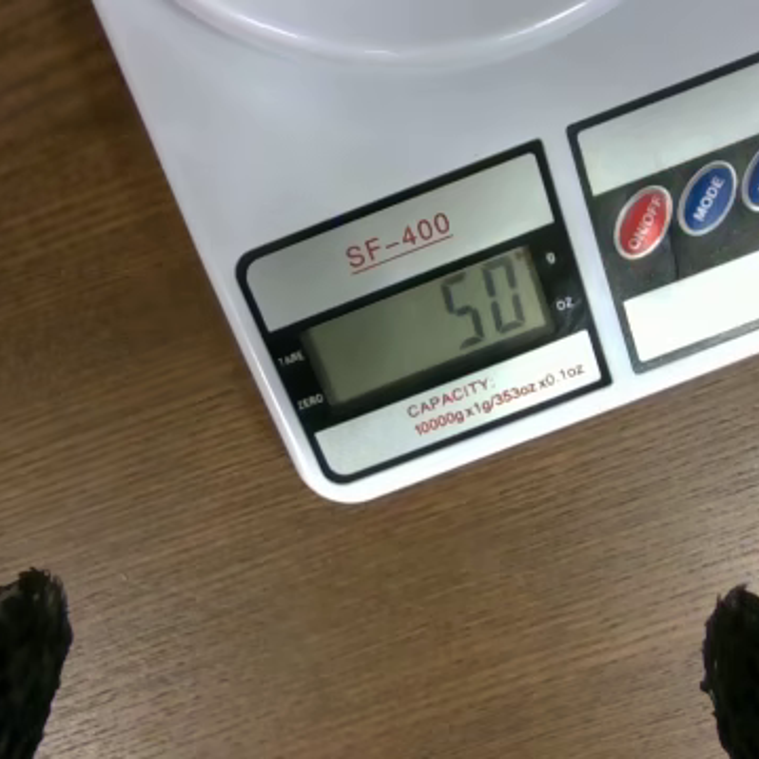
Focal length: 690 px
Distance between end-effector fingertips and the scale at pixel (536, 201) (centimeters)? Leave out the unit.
9.2
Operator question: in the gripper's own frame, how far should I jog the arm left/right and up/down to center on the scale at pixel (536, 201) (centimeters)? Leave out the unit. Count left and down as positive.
[-3.0, -4.3]
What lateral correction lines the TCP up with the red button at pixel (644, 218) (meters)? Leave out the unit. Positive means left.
-0.053
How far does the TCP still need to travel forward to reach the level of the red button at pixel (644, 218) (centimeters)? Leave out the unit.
7.7
